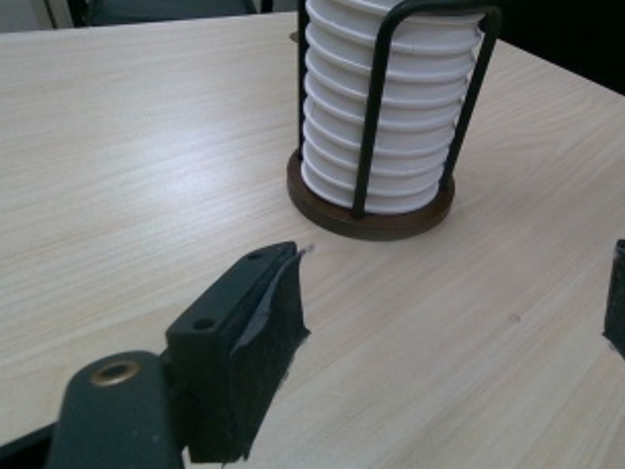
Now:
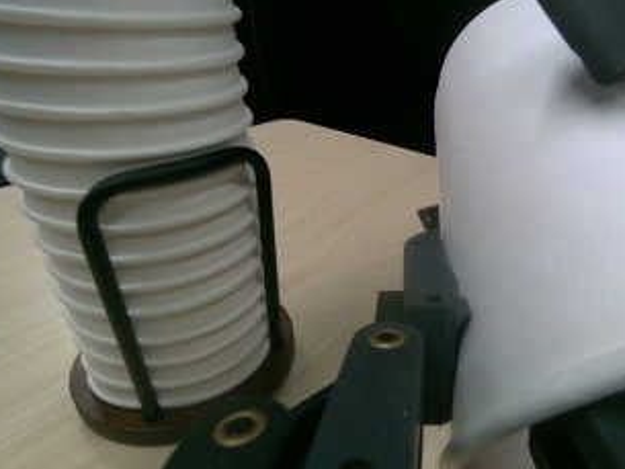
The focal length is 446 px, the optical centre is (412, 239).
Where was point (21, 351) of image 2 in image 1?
[238, 152]
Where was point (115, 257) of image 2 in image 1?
[388, 69]
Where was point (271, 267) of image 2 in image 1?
[467, 115]
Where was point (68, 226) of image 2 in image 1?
[358, 36]
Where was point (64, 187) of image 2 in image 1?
[368, 1]
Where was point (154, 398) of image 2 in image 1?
[364, 200]
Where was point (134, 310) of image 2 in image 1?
[381, 119]
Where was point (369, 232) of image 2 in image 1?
[504, 120]
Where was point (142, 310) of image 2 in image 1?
[384, 121]
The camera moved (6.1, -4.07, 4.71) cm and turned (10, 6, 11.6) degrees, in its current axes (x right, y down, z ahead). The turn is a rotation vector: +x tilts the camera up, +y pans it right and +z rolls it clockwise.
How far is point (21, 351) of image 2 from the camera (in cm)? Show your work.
In image 1: (238, 152)
Lens distortion: small
With the camera's turn undone = (238, 152) rotated by (-10, -6, -11.6) degrees = (178, 271)
Parallax in x = 178 - 21 = 157 px
Pixels from centre = 178 - 412 = -234 px
Depth = (focal length * move right - pixels from centre * move ahead) / parallax = (446 * 6.1 - (-234) * 4.71) / 157 = (2720.6 - (-1102.14)) / 157 = 3822.74 / 157 = 24.3 cm
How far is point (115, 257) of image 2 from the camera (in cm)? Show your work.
In image 1: (388, 69)
Lens distortion: small
With the camera's turn undone = (388, 69) rotated by (-10, -6, -11.6) degrees = (318, 164)
Parallax in x = 318 - 115 = 203 px
Pixels from centre = 318 - 412 = -94 px
Depth = (focal length * move right - pixels from centre * move ahead) / parallax = (446 * 6.1 - (-94) * 4.71) / 203 = (2720.6 - (-442.74)) / 203 = 3163.34 / 203 = 15.6 cm
